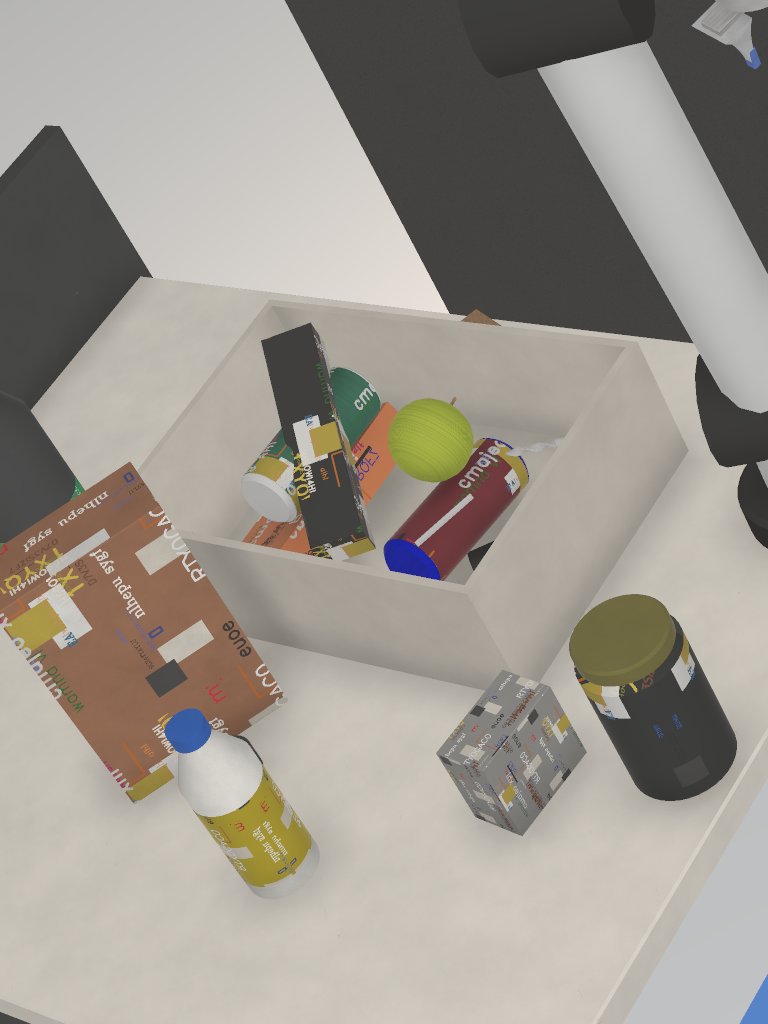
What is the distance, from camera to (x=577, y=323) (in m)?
2.901

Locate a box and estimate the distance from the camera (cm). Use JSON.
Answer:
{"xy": [512, 752], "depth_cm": 187.5}

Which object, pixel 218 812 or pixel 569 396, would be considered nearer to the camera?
pixel 218 812

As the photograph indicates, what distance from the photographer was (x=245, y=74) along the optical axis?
437.5cm

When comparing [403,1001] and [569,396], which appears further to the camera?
[569,396]

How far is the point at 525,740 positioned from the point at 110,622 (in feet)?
1.091

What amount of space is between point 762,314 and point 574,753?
34.3 cm

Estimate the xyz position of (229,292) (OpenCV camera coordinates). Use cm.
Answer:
(-14.6, -20.7, 253.6)

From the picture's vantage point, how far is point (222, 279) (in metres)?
3.983

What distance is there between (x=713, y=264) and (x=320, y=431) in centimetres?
43.9

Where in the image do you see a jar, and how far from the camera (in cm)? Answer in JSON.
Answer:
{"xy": [652, 697], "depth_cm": 179.2}

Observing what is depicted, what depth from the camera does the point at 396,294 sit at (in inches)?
148.69

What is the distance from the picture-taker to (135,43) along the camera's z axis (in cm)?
460.0

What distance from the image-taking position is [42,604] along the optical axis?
196.5 cm

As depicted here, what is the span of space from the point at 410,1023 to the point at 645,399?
1.726ft

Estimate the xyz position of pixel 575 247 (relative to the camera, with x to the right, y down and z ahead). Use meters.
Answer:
(0.199, -0.275, 2.798)

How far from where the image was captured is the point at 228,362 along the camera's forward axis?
224.4 centimetres

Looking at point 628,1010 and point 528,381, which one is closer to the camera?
point 628,1010

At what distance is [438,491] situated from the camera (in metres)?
2.095
